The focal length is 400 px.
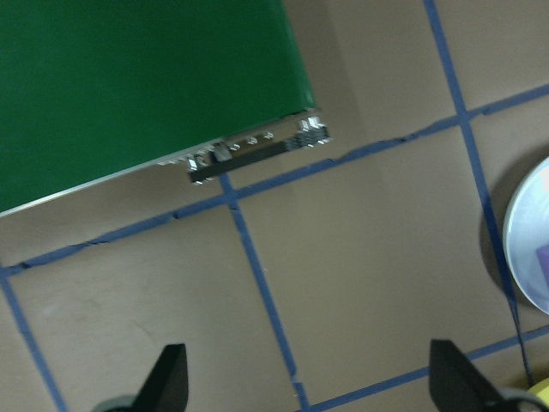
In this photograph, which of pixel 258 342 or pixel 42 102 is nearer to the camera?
pixel 42 102

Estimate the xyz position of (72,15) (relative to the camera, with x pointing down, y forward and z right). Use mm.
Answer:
(-153, 318, -165)

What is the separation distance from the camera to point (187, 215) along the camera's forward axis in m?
0.415

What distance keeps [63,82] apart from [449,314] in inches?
17.53

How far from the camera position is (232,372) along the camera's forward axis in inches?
17.15

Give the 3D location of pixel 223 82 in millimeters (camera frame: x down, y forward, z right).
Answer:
(-102, 330, -45)

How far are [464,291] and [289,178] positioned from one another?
23.2 centimetres

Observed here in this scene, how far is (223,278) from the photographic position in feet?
1.392

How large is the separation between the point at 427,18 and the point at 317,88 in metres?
0.132

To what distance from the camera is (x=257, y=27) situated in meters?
0.330

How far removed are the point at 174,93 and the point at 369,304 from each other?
293 millimetres

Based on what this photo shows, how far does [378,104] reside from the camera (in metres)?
0.411

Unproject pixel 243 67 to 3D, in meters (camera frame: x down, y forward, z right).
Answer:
(-0.115, 0.331, -0.029)

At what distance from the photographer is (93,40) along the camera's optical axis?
322 mm

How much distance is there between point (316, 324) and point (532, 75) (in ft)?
1.144

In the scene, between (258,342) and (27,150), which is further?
(258,342)

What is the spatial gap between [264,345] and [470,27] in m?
0.399

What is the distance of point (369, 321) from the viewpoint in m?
0.436

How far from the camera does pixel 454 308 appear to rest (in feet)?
1.445

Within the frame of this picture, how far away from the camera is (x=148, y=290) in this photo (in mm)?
422
